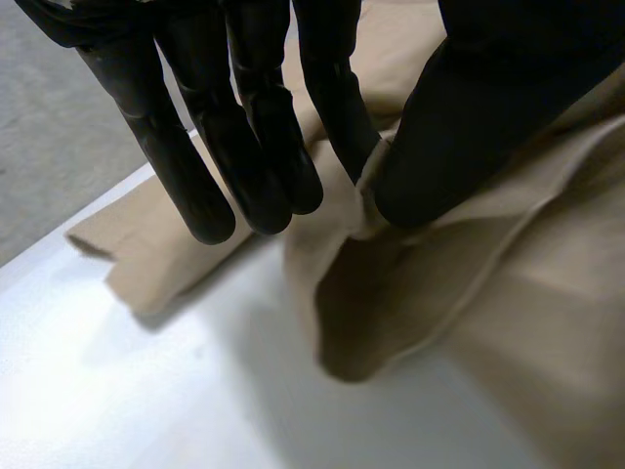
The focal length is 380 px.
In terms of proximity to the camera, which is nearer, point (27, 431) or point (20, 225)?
point (27, 431)

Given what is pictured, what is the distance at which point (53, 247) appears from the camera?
1.587 ft

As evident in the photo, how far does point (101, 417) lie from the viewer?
0.571ft

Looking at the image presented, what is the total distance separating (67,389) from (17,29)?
1.741ft

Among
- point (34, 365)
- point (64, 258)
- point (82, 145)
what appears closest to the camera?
point (34, 365)

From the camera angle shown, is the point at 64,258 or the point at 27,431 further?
the point at 64,258

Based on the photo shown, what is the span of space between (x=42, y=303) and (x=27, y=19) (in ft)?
1.395

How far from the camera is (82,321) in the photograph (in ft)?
0.822

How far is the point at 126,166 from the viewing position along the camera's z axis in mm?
609

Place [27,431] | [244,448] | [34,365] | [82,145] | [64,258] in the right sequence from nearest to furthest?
[244,448], [27,431], [34,365], [64,258], [82,145]

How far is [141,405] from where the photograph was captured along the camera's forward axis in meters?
0.169

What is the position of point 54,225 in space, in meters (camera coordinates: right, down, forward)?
(-0.389, -0.019, 0.570)

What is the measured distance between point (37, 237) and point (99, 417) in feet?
1.648

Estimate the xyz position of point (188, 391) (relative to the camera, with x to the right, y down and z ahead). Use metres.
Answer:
(-0.053, 0.066, 0.164)

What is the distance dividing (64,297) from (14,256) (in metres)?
0.350

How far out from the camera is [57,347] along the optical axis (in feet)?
0.793

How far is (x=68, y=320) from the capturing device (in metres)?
0.261

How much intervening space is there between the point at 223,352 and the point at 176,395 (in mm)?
26

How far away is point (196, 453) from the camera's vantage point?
14.0cm

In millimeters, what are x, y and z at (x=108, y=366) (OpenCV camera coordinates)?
(-108, 68, 200)

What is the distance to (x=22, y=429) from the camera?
0.633 ft

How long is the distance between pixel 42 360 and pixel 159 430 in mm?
136

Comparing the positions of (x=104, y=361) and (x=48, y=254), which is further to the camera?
(x=48, y=254)
